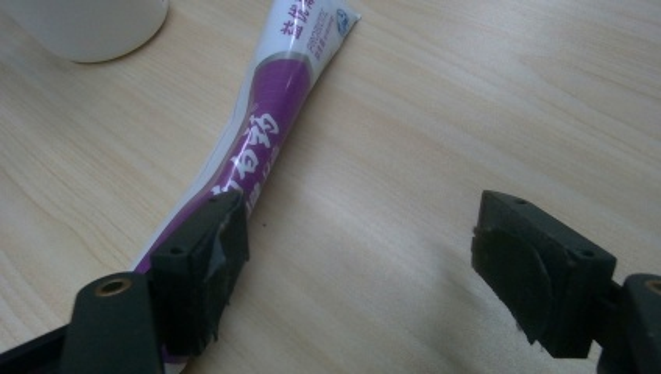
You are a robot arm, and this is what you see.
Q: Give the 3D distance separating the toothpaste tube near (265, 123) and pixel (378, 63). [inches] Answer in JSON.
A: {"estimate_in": 3.1}
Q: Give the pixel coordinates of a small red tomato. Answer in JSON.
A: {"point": null}
